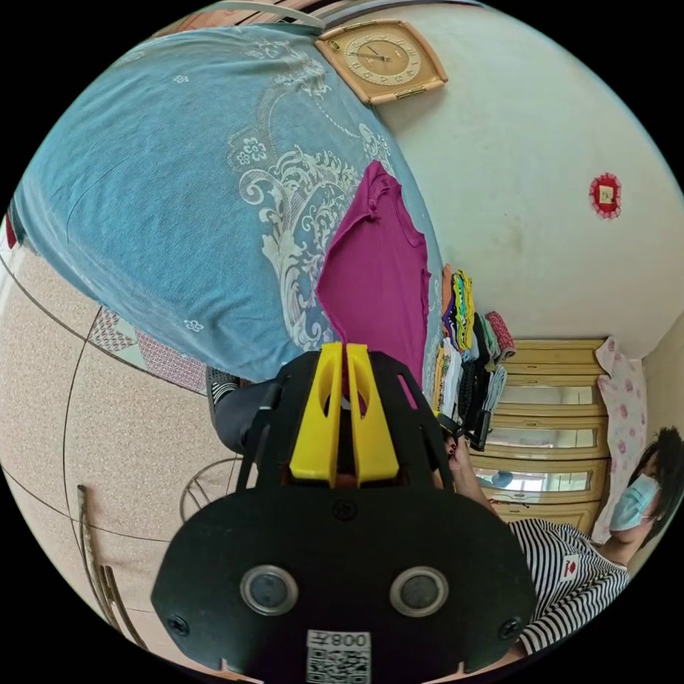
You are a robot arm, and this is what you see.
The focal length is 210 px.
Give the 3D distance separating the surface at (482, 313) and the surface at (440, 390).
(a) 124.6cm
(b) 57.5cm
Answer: a
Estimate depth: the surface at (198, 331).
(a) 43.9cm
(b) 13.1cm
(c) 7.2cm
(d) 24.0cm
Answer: d
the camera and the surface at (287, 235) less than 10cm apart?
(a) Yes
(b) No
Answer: b
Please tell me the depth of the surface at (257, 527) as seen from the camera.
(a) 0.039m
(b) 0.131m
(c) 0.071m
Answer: a
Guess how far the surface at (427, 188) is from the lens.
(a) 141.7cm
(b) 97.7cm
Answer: b
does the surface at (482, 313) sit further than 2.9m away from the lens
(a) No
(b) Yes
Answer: a
